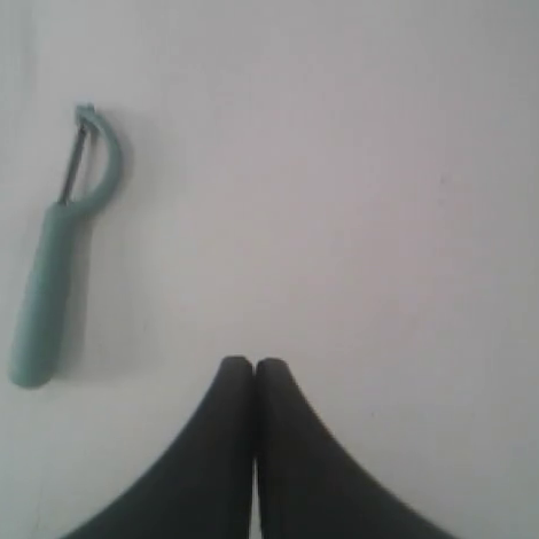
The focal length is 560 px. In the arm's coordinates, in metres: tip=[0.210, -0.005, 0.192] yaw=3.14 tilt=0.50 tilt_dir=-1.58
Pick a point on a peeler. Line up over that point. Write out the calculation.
Peeler: pixel (39, 333)
Spot straight below the gripper: (241, 357)
Error right in the image: about -0.104 m
Error up in the image: about 0.012 m
Image right, in the arm's axes = (cos(yaw), sin(yaw)) = (cos(3.14), sin(3.14)) = (-1.000, 0.002)
Image up, in the arm's axes = (-sin(yaw), cos(yaw)) = (-0.002, -1.000)
Move = error right * image right + error up * image up = -0.104 * (-1.000, 0.002) + 0.012 * (-0.002, -1.000) = (0.104, -0.012) m
Goal = tip + move = (0.210, -0.005) + (0.104, -0.012) = (0.314, -0.017) m
Distance to move = sqrt(0.104^2 + (-0.012)^2) = 0.105 m
Lined up to begin with (within 0.02 m)? 0.105 >= 0.02, so no
